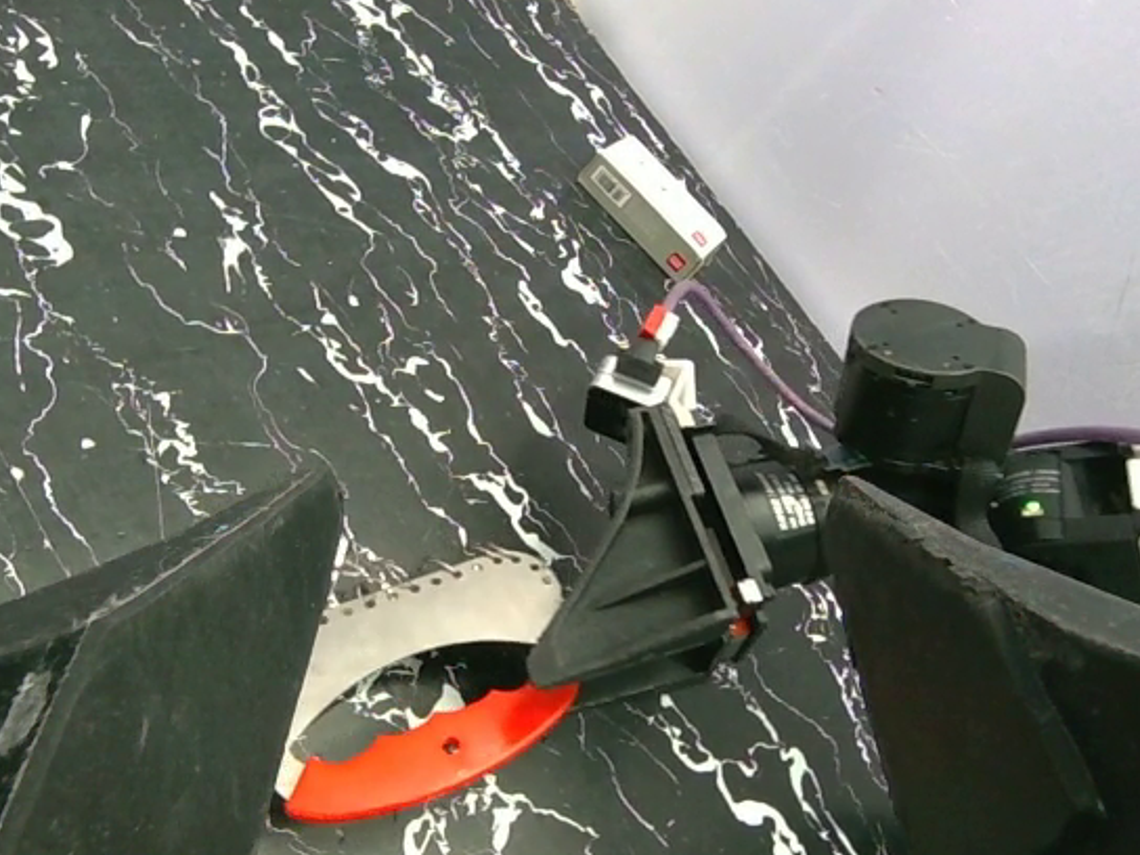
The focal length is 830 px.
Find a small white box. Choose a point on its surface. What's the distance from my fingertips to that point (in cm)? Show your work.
Where the fingertips would meet: pixel (578, 494), depth: about 14.9 cm
Small white box: pixel (629, 183), depth: about 61.0 cm
Forward = object depth - fingertip depth = 61.0 - 14.9 = 46.1 cm
Right of the fingertips: about 3.3 cm
Down from the fingertips: about -17.2 cm
Total distance = sqrt(forward^2 + right^2 + down^2) = sqrt(46.1^2 + 3.3^2 + (-17.2)^2) = 49.3 cm
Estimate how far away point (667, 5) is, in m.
0.778
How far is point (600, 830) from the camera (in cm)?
36.4
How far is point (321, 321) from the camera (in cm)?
42.5
